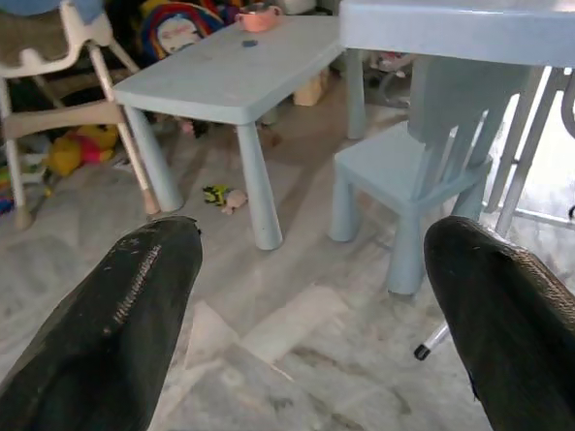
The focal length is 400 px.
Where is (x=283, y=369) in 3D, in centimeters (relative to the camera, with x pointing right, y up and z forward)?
(-0.9, -34.8, 88.9)

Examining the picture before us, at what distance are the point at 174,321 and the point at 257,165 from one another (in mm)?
873

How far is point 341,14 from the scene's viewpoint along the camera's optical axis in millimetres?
418

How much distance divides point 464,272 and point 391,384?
873 mm

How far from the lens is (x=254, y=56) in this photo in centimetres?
103.9

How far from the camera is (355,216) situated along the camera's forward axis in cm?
112.6

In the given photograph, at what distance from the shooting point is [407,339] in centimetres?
92.6

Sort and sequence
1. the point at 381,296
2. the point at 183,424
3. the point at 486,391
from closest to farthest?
the point at 486,391
the point at 183,424
the point at 381,296

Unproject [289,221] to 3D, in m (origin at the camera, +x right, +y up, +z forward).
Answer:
(0.006, -0.019, 1.222)

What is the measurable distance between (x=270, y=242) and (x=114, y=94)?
585 mm

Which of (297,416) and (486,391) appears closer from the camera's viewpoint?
(486,391)

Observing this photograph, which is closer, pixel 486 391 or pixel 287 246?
pixel 486 391

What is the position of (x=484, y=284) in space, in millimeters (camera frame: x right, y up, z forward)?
(38, -13, 75)

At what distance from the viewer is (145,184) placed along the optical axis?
125.5cm

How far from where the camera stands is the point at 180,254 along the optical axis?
0.09 m

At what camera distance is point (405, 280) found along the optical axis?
0.97m

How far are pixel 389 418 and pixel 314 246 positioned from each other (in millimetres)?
488

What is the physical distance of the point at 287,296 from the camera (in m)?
1.02

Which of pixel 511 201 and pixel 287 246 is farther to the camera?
pixel 287 246

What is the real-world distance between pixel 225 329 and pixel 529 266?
3.133 feet

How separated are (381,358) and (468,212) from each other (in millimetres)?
411

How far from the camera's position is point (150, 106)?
99.6 cm

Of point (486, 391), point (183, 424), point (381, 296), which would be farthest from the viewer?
point (381, 296)
